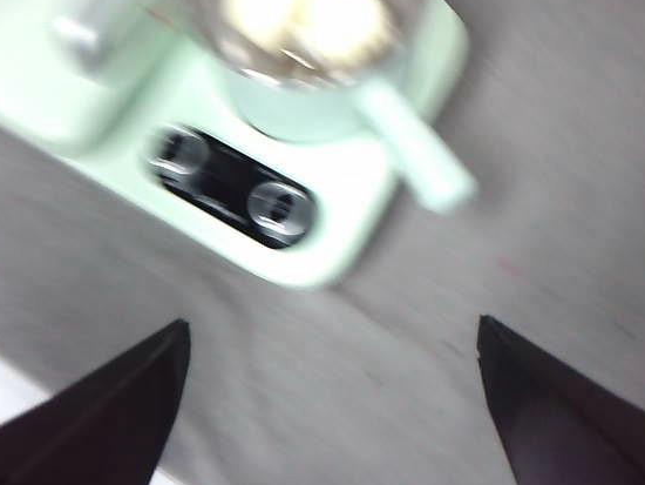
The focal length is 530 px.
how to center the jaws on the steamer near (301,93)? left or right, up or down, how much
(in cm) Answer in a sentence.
That's 2 centimeters to the left and 2 centimeters up.

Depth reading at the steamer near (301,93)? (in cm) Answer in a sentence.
That's 31 centimeters.

